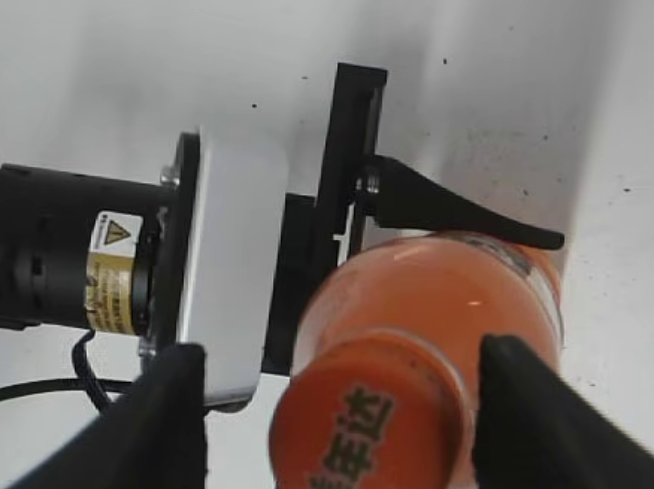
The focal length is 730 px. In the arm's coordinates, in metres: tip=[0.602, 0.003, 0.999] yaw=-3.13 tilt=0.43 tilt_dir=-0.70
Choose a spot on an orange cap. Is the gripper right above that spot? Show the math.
Orange cap: pixel (368, 422)
Where the gripper would land: (342, 393)
Gap right in the image: about 0.007 m
Gap up in the image: about 0.000 m
Image right, in the arm's axes = (cos(yaw), sin(yaw)) = (cos(-3.13), sin(-3.13)) = (-1.000, -0.012)
Image up, in the arm's axes = (-sin(yaw), cos(yaw)) = (0.012, -1.000)
Move = gap right * image right + gap up * image up = 0.007 * (-1.000, -0.012) + 0.000 * (0.012, -1.000) = (-0.007, 0.000) m
Target = tip + move = (0.602, 0.003) + (-0.007, 0.000) = (0.595, 0.003) m
Distance to move = sqrt((-0.007)^2 + 0.000^2) = 0.007 m
Lined up (within 0.02 m)? 0.007 < 0.02, so yes
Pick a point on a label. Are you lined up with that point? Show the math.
Label: pixel (115, 230)
Where the gripper would land: (342, 393)
Gap right in the image: about -0.109 m
Gap up in the image: about 0.011 m
Image right, in the arm's axes = (cos(yaw), sin(yaw)) = (cos(-3.13), sin(-3.13)) = (-1.000, -0.012)
Image up, in the arm's axes = (-sin(yaw), cos(yaw)) = (0.012, -1.000)
Move = gap right * image right + gap up * image up = -0.109 * (-1.000, -0.012) + 0.011 * (0.012, -1.000) = (0.109, -0.010) m
Target = tip + move = (0.602, 0.003) + (0.109, -0.010) = (0.711, -0.007) m
Distance to move = sqrt(0.109^2 + (-0.010)^2) = 0.109 m
Lined up (within 0.02 m)? 0.109 >= 0.02, so no
